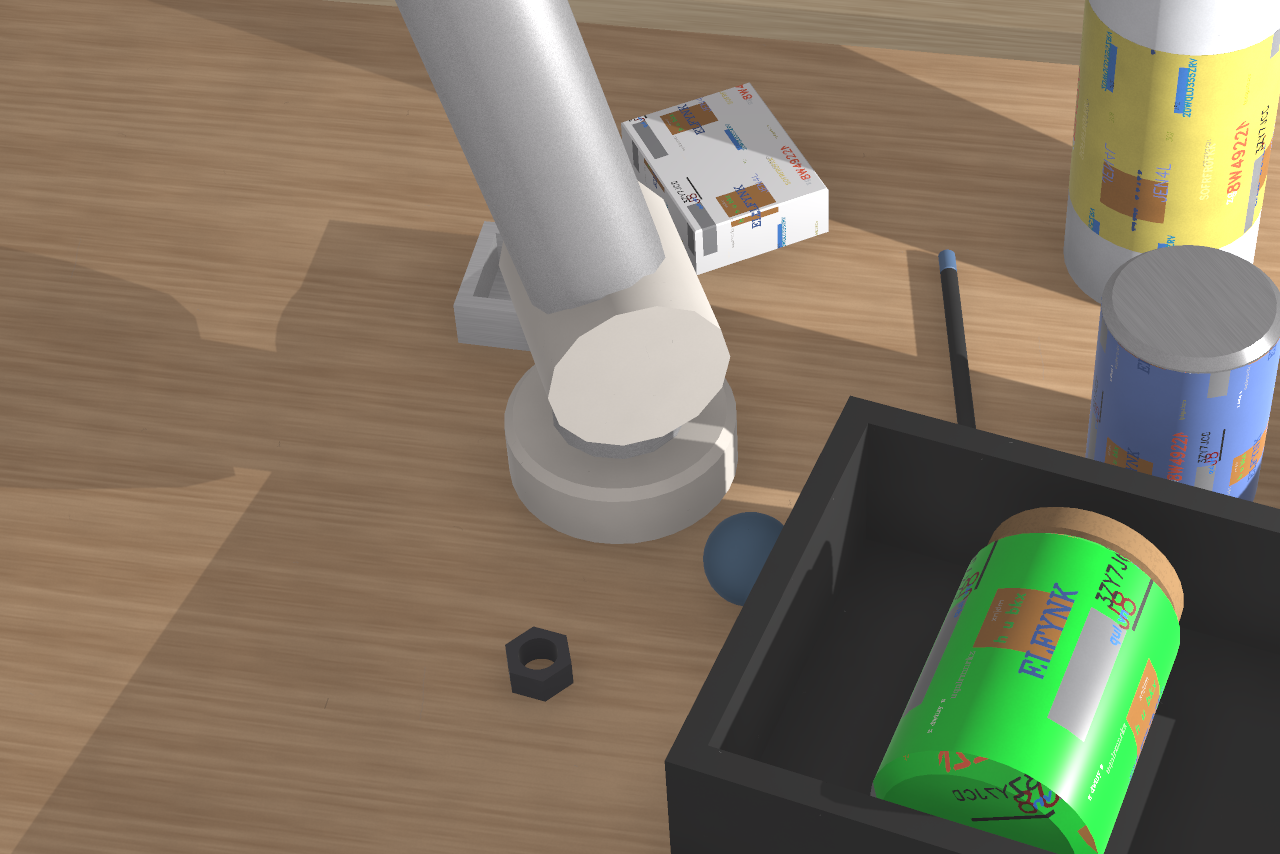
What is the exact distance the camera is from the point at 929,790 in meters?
1.010

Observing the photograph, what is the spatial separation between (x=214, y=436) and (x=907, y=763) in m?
0.393

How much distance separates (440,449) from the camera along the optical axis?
4.056ft

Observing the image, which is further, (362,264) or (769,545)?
(362,264)

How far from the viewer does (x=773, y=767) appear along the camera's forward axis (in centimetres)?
101.5

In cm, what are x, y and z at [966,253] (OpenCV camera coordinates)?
(15.4, -8.2, 130.8)

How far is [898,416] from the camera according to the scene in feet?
3.719

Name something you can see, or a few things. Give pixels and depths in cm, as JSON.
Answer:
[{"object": "nut", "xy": [534, 650], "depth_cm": 114.6}, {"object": "box", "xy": [727, 177], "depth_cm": 131.1}]

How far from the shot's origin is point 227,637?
1.167 metres

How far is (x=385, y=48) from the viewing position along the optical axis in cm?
143.5

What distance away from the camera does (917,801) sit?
1.018 metres

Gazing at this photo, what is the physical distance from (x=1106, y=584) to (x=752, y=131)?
369 mm

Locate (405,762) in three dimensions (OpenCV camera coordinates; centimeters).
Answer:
(-9.5, 13.6, 111.7)

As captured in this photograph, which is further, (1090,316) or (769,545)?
(1090,316)

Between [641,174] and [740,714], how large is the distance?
0.367 metres

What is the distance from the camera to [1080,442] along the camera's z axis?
1221mm

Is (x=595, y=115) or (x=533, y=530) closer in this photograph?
(x=595, y=115)

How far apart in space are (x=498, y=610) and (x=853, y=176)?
0.315 metres
